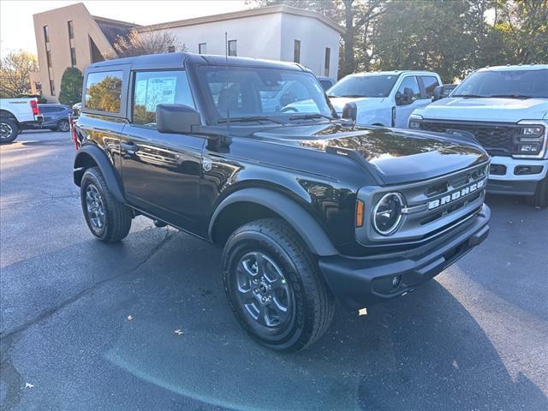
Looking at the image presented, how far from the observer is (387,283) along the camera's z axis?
7.68 ft

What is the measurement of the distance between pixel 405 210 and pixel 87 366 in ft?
7.38

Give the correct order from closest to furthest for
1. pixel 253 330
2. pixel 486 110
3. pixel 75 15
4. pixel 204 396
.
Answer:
pixel 204 396 → pixel 253 330 → pixel 486 110 → pixel 75 15

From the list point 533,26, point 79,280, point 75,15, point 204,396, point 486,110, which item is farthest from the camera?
point 75,15

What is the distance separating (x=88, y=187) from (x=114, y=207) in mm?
602

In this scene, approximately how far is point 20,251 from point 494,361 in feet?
15.4

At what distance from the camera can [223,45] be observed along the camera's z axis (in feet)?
76.5

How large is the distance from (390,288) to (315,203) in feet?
2.13

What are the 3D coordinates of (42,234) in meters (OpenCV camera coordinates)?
(-2.88, 0.36, 5.20)

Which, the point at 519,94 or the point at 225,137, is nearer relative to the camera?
the point at 225,137

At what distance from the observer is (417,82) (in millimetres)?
9398

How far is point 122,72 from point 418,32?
913 inches

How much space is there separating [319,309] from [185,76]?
2.15 m

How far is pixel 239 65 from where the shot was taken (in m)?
3.65

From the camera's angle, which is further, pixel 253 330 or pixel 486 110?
pixel 486 110

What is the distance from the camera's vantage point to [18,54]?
43.9m

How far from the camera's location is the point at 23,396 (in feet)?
8.11

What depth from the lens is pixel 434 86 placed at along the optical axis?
1009cm

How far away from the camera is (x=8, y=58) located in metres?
43.1

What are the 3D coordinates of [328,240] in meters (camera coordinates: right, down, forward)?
(0.32, 0.20, 2.47)

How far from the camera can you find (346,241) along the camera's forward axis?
239 cm

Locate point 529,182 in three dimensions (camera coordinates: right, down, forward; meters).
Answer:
(3.34, -0.30, 5.46)

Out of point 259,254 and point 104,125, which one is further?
point 104,125
